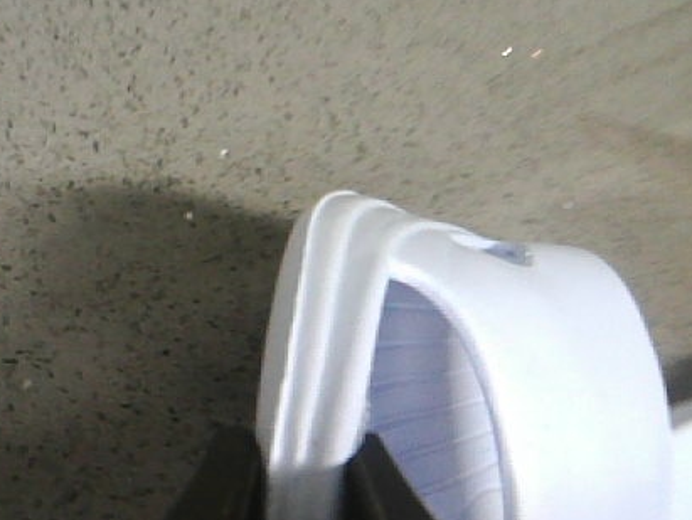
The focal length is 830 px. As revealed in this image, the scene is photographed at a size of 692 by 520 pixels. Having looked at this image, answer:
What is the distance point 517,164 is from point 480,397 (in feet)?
0.706

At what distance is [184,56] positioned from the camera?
24.7cm

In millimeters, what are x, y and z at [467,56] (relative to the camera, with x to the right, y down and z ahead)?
(53, -89, 367)

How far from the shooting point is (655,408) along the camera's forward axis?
6.19 inches

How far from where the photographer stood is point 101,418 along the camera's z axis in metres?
0.201

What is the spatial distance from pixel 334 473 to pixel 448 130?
0.259 meters

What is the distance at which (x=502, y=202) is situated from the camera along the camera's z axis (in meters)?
0.363

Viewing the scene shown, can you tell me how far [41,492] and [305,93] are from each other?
0.157m

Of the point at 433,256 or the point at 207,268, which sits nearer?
the point at 433,256

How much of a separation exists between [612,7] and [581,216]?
0.156 meters

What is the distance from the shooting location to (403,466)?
0.172 meters

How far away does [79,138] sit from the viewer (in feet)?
0.704

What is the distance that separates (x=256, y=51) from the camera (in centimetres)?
27.0

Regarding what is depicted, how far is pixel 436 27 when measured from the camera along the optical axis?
1.162 feet

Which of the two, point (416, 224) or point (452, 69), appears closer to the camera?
point (416, 224)

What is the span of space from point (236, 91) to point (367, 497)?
0.188 metres

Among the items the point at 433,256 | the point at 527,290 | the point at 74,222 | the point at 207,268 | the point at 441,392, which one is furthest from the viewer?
the point at 207,268

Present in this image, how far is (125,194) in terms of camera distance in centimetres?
22.1

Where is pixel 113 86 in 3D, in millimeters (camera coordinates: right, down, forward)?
(-64, -48, 226)

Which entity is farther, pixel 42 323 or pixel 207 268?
pixel 207 268

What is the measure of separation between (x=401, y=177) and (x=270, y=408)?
21.5 centimetres

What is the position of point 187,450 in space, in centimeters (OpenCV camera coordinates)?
(-4.2, 5.0, 21.7)

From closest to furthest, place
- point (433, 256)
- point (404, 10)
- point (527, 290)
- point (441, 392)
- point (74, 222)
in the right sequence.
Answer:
point (433, 256)
point (527, 290)
point (441, 392)
point (74, 222)
point (404, 10)
